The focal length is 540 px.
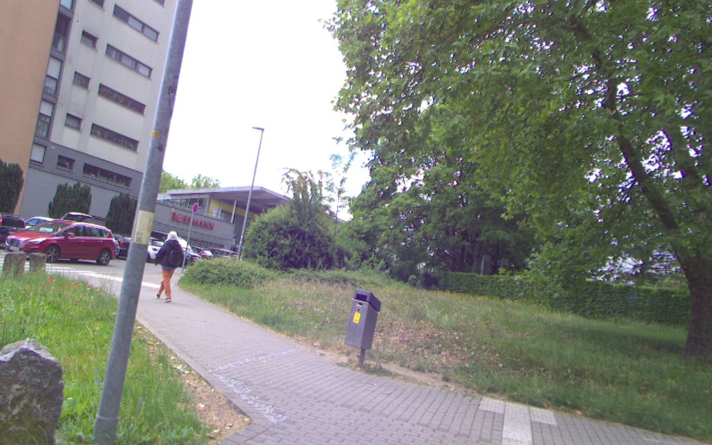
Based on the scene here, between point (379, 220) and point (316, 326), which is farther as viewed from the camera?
point (379, 220)

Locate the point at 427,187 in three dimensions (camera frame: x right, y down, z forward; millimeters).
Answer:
(3615, -1675, 28489)

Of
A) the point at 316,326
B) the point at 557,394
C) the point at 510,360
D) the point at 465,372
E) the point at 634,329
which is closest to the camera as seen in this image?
the point at 557,394

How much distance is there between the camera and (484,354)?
1031 centimetres

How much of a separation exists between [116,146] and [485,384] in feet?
121

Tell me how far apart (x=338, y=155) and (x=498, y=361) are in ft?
61.1

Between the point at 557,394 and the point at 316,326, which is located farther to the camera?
the point at 316,326

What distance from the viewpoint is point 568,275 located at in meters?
13.4

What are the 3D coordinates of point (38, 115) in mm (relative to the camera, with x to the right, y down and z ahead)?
(-19908, -6484, 33048)

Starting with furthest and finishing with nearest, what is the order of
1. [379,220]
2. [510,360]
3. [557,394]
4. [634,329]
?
[379,220] > [634,329] > [510,360] > [557,394]

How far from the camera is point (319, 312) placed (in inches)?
531

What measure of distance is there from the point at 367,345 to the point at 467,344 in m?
3.42

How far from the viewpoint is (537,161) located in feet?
43.0

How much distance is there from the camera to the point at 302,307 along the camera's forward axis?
1405 cm

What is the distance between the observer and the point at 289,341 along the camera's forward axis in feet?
32.4

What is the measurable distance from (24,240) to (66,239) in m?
1.47

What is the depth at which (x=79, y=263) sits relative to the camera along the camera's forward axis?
22.2 meters

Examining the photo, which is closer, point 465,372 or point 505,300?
point 465,372

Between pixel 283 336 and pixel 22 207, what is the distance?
29530 mm

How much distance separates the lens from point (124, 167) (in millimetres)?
39388

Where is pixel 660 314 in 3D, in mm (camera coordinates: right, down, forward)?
(10971, 3231, 20549)

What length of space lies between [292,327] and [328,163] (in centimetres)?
1733

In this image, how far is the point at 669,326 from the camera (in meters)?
20.2
